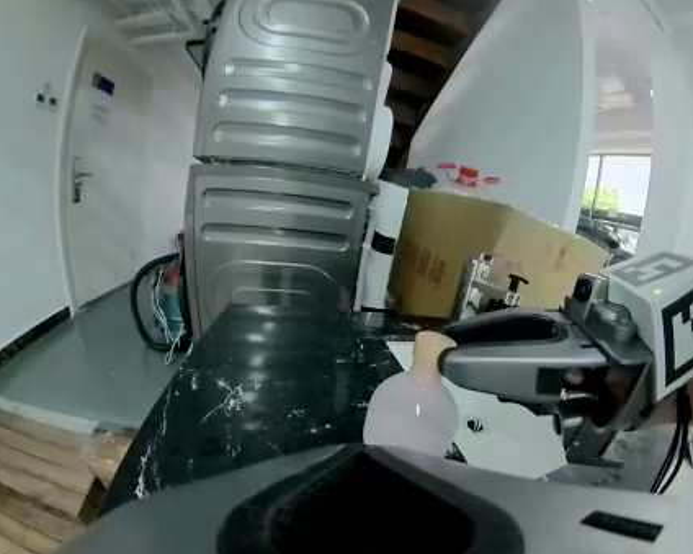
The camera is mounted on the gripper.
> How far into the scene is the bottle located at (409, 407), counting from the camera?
149 mm
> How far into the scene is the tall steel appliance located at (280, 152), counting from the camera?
633 mm
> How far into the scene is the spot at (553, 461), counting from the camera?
155 mm
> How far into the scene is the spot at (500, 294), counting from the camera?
405 mm
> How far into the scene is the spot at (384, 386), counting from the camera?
179 mm
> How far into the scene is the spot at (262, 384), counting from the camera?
239 mm
